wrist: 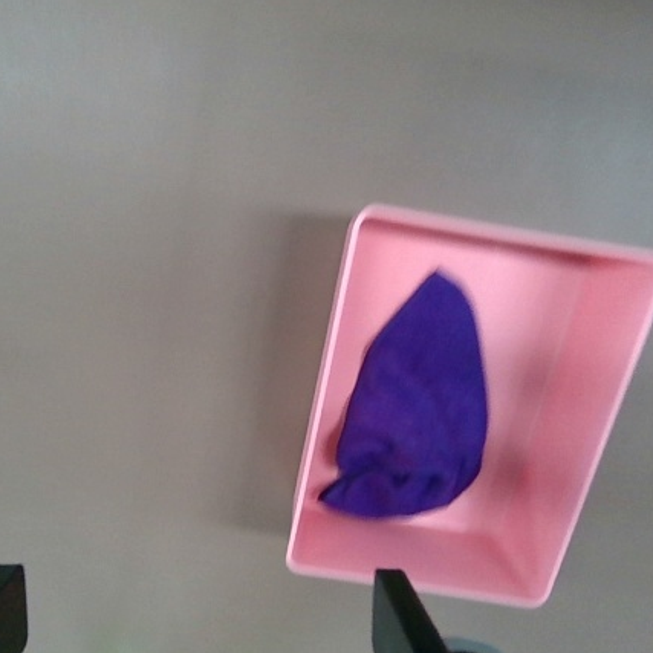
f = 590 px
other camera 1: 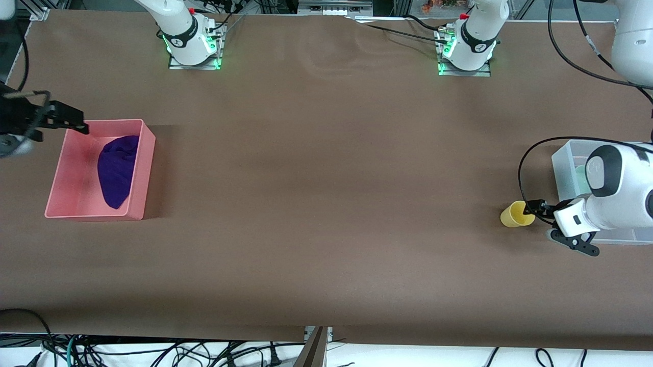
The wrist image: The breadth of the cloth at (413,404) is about 5.1 inches.
